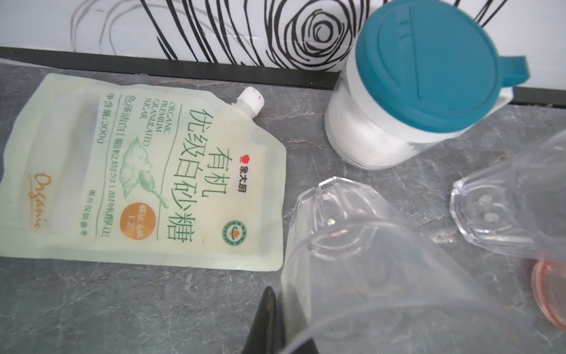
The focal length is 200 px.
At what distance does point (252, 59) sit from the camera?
0.225 meters

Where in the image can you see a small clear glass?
(337, 247)

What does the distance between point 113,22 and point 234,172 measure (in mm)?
186

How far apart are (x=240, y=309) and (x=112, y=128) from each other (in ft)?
0.532

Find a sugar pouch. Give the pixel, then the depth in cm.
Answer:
(135, 172), 14.9 cm

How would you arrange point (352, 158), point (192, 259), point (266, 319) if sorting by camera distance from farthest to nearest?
1. point (352, 158)
2. point (192, 259)
3. point (266, 319)

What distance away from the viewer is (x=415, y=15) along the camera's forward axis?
121 mm

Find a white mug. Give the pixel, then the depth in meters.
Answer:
[368, 128], 0.134 meters

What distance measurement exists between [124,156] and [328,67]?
215mm

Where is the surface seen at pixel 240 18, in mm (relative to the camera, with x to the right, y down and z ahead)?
(-40, -139, 192)

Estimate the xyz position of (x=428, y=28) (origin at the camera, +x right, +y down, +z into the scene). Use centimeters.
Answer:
(8.5, -8.0, 11.9)

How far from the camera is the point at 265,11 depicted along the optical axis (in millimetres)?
186

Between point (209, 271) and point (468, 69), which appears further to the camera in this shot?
point (209, 271)

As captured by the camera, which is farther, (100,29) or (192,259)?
(100,29)

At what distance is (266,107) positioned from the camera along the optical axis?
0.626ft

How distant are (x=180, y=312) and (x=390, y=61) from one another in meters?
0.202

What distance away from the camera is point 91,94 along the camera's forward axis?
6.42 inches

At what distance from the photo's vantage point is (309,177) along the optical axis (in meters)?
0.176

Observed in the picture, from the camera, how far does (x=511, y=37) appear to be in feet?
0.670

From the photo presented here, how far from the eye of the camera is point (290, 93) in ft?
0.648
